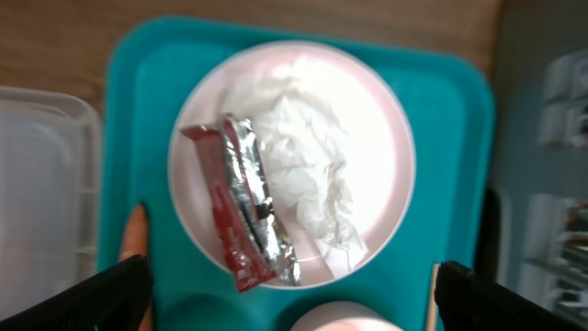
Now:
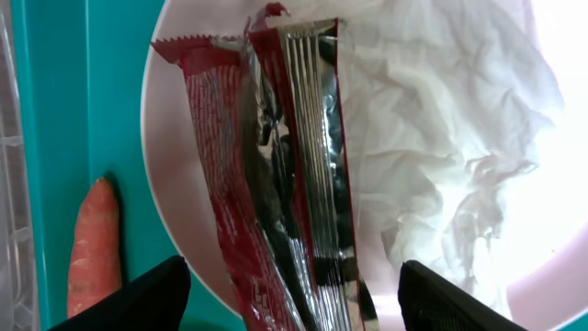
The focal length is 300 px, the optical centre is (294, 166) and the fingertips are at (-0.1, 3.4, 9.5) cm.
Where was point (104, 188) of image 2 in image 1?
[140, 211]
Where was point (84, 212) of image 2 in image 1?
[129, 223]
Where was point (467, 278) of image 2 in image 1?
[336, 225]
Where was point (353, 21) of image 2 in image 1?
[258, 116]
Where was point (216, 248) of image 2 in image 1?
[211, 226]
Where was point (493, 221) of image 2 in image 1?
[338, 191]
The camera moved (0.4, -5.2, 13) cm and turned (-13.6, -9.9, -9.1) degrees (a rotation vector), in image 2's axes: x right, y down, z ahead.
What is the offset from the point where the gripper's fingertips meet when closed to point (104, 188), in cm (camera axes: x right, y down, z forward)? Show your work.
In image 1: (140, 211)
Lens distortion: small
Without the rotation = (140, 211) rotated by (13.6, 9.9, 9.1) degrees = (201, 120)
Disparity in x = 201 − 104 = 97 px
Pixels from centre = 201 − 294 = -93 px
Depth = (focal length × move right − pixels from centre × move ahead) ÷ disparity = (300 × 0.4 − (-93) × 13) ÷ 97 = (120 − (-1209)) ÷ 97 = 1329 ÷ 97 = 13.7 cm
Right of the camera = (x − centre x) × depth ÷ focal length = (104 − 294) × 13.7 ÷ 300 = -8.7 cm
Down from the camera = (y − centre y) × depth ÷ focal length = (188 − 166) × 13.7 ÷ 300 = 1.0 cm
From the fingertips = (right, down, depth) − fingertips = (-8.7, 1.0, 13.7) − (-0.1, 3.4, 9.5) = (-8.6, -2.4, 4.2) cm
Between the fingers? no
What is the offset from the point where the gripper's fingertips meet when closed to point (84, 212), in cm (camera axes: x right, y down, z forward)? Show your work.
In image 1: (129, 223)
Lens distortion: small
Without the rotation = (129, 223) rotated by (13.6, 9.9, 9.1) degrees = (191, 129)
Disparity in x = 191 − 84 = 107 px
Pixels from centre = 191 − 294 = -103 px
Depth = (focal length × move right − pixels from centre × move ahead) ÷ disparity = (300 × 0.4 − (-103) × 13) ÷ 107 = (120 − (-1339)) ÷ 107 = 1459 ÷ 107 = 13.6 cm
Right of the camera ≈ -9.7 cm
Down from the camera ≈ 2.1 cm
From the fingertips = (right, down, depth) − fingertips = (-9.7, 2.1, 13.6) − (-0.1, 3.4, 9.5) = (-9.6, -1.3, 4.1) cm
Between the fingers? no
